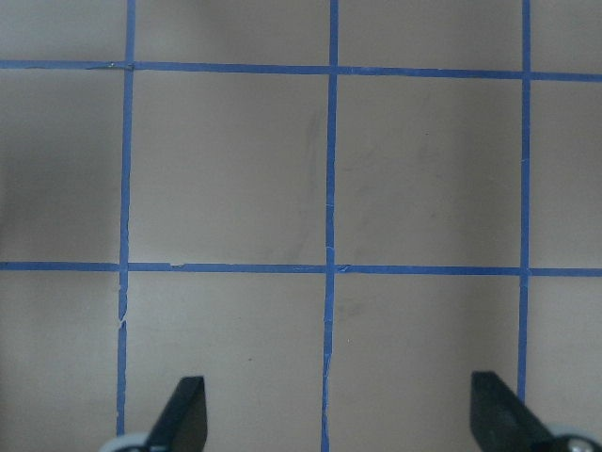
**Question:** How far from the camera would you say point (x=560, y=50) is? Roughly is fine.
**Answer:** About 53 cm.

**Question:** Less than 70 cm between the lens and point (x=330, y=77)?
**Answer:** Yes

**Question:** Depth estimate for point (x=129, y=347), please. Roughly is fine.
**Answer:** Around 52 cm.

**Question:** Tell me if point (x=388, y=436) is beyond 25 cm from the camera.
**Answer:** Yes

**Question:** Depth of point (x=542, y=88) from the viewer? Roughly is fine.
**Answer:** 53 cm or so.

**Question:** What distance is point (x=29, y=131) from the camera at? Roughly is fine.
**Answer:** About 51 cm from the camera.

